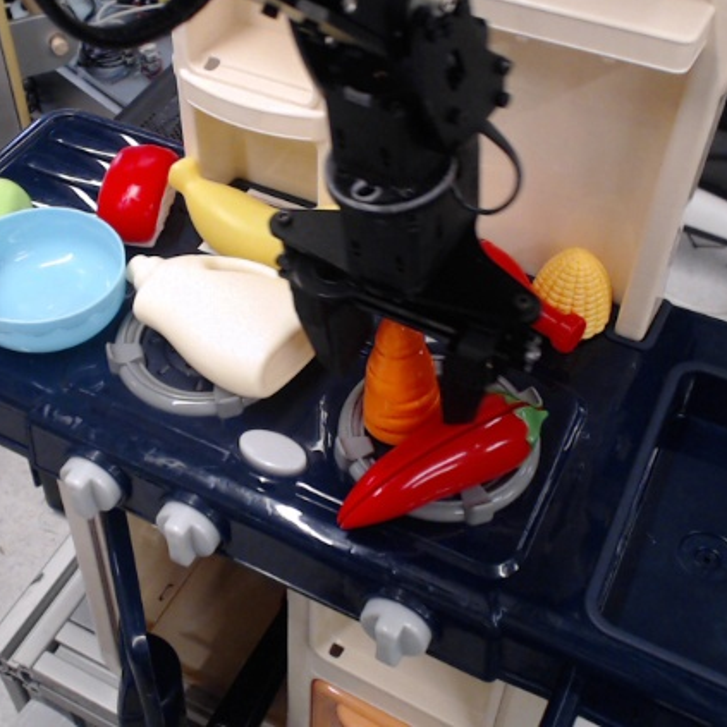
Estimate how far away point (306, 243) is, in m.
0.36
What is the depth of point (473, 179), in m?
0.35
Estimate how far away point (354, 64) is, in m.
0.29
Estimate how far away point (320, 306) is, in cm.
37.1
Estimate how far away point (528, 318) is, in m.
0.33
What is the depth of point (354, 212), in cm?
31.1
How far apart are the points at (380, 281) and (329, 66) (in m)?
0.08
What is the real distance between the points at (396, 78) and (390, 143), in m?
0.02
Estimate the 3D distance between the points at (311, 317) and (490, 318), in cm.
6.8
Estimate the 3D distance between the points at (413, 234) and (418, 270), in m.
0.02
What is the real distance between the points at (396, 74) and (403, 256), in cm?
6.3
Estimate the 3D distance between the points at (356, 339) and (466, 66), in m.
0.15
